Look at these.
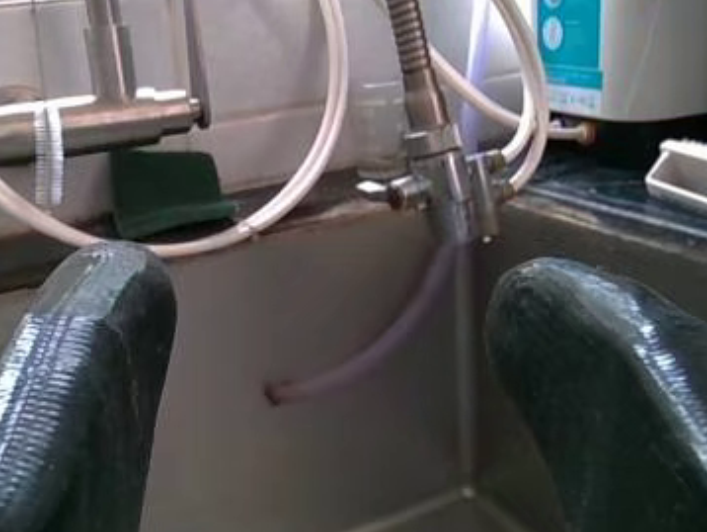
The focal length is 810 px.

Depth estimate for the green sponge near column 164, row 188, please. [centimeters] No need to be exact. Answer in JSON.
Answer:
{"result_cm": 44}
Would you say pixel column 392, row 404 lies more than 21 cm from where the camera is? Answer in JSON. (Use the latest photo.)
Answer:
{"result": true}
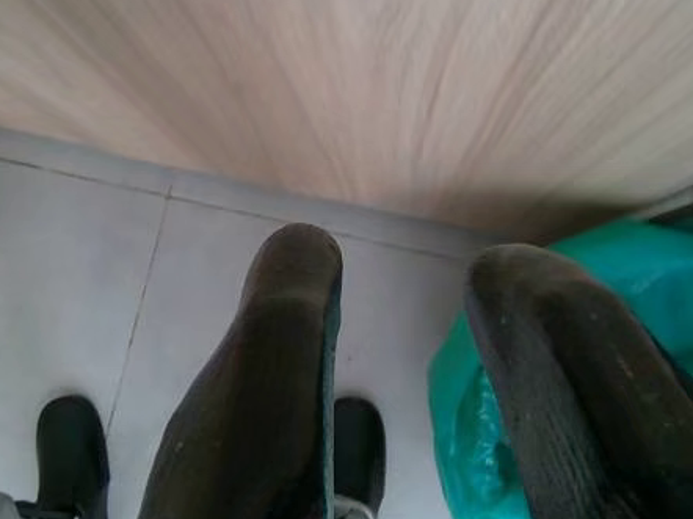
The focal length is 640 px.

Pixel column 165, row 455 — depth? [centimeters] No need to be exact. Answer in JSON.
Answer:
{"result_cm": 6}
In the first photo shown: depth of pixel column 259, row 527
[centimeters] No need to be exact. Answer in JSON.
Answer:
{"result_cm": 49}
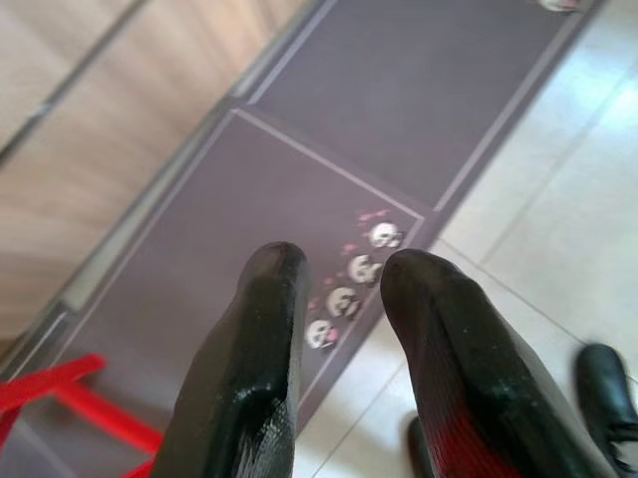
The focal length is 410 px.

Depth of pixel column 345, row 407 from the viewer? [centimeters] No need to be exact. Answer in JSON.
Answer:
{"result_cm": 66}
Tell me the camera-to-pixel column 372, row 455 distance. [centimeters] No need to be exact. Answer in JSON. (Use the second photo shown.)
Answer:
{"result_cm": 64}
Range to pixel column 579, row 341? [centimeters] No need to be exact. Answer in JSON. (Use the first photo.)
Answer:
{"result_cm": 8}
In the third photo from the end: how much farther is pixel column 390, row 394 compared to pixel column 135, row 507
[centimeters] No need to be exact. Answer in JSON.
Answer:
{"result_cm": 43}
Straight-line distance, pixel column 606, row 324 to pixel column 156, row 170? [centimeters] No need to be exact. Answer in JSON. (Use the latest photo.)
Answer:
{"result_cm": 80}
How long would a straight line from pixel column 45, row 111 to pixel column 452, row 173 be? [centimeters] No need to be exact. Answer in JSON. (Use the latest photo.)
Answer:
{"result_cm": 60}
